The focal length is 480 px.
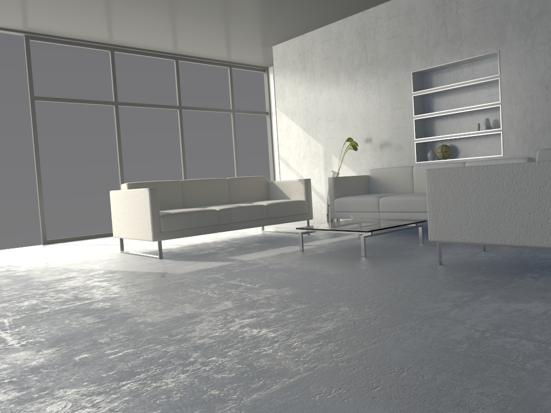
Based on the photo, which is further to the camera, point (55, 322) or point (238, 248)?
point (238, 248)

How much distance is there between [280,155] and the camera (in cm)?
682

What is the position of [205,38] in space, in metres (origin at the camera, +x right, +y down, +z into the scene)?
(-0.92, -2.19, 6.23)

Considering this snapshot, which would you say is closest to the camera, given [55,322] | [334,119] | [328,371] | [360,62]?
[328,371]

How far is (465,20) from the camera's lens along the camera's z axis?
4.67 meters

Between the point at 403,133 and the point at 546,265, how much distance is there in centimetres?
282

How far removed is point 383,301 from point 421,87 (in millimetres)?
3728

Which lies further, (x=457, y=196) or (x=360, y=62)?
(x=360, y=62)

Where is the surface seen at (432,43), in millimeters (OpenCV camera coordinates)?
(1626, -1693, 4948)

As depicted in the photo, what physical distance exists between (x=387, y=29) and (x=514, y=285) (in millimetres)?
3833

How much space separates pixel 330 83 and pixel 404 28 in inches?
45.9

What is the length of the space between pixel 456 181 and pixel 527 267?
63 centimetres

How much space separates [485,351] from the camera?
1.49 metres

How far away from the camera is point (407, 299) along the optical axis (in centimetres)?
218

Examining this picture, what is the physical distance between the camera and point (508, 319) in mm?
1804

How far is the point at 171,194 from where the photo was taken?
4.65m

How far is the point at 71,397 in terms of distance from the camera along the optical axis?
4.42ft

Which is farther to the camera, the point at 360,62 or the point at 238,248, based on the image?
the point at 360,62

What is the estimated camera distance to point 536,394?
119 cm

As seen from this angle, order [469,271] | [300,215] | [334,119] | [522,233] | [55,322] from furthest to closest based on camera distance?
1. [334,119]
2. [300,215]
3. [469,271]
4. [522,233]
5. [55,322]

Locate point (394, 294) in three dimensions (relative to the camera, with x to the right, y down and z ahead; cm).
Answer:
(57, 42, 228)

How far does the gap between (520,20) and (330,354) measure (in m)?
4.03

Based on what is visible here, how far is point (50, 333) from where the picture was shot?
6.53 feet
